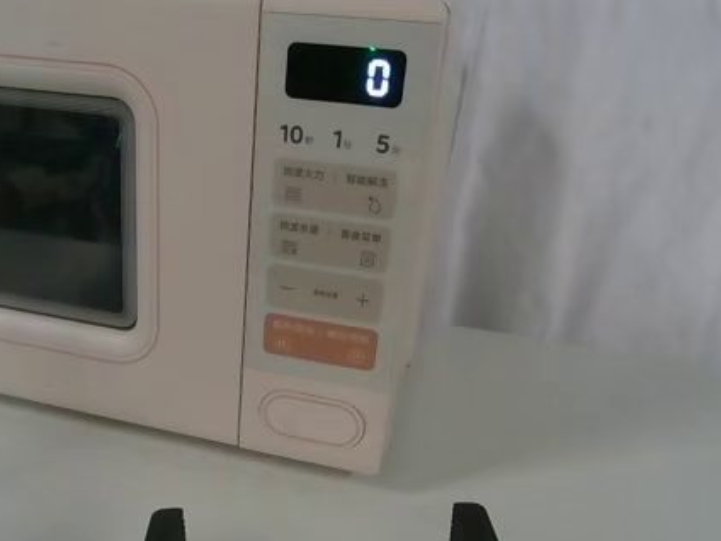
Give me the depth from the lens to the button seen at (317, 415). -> 35.7 cm.
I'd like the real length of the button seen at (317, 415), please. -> 5.6 cm.
